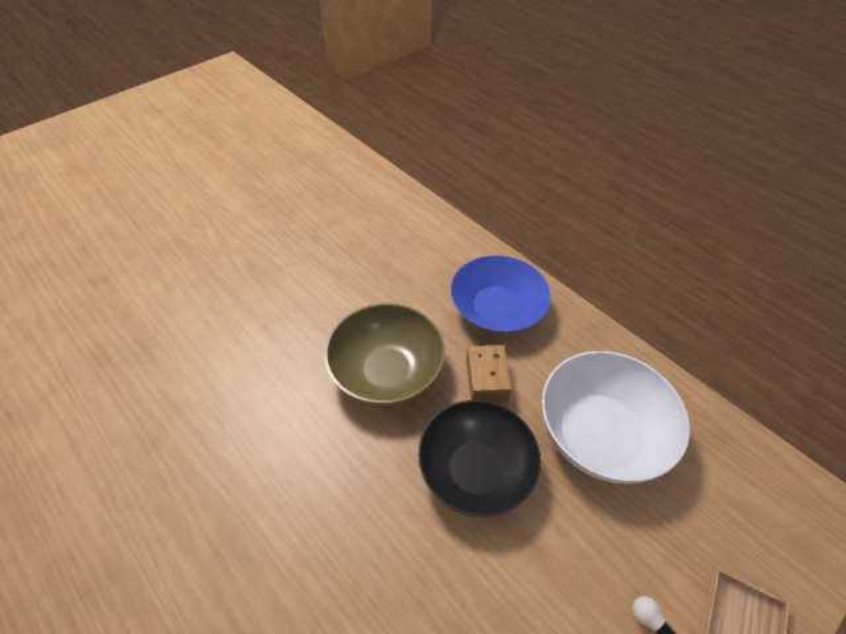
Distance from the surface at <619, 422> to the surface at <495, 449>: 14.9 centimeters
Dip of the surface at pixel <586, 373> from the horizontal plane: 56°
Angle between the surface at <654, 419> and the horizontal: 48°
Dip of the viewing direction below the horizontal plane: 52°
